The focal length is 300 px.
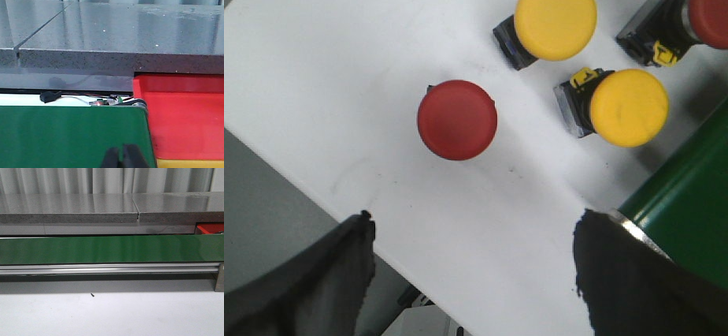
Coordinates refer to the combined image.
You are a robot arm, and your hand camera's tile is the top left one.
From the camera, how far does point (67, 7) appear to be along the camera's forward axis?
984 millimetres

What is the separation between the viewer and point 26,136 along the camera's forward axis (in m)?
0.346

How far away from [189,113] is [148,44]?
17.1 cm

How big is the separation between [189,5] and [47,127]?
88.0cm

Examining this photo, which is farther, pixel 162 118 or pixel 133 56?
pixel 133 56

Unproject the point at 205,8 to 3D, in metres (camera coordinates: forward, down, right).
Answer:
(1.045, -0.263, 0.327)

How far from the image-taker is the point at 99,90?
0.618 metres

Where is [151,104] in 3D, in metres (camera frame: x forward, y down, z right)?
(0.558, 0.039, 0.073)

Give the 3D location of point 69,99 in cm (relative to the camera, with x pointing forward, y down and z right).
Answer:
(59.3, 3.0, -8.4)

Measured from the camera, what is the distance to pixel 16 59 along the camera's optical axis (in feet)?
1.871

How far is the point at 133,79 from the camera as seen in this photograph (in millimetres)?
581

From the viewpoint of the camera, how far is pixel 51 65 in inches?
22.69

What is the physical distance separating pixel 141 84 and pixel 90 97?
0.105 metres

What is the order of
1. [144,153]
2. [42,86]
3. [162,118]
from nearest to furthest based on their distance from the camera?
[144,153] → [162,118] → [42,86]

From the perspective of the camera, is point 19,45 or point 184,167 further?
point 19,45

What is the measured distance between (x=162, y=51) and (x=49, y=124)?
0.285m

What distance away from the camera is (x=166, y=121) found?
1.659 feet

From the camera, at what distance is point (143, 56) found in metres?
0.562

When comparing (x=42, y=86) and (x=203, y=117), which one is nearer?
(x=203, y=117)

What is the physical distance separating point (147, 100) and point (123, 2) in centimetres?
70.3

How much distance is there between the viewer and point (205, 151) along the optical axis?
1.413ft

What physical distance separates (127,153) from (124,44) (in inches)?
20.31

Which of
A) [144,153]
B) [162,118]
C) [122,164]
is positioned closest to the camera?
[122,164]
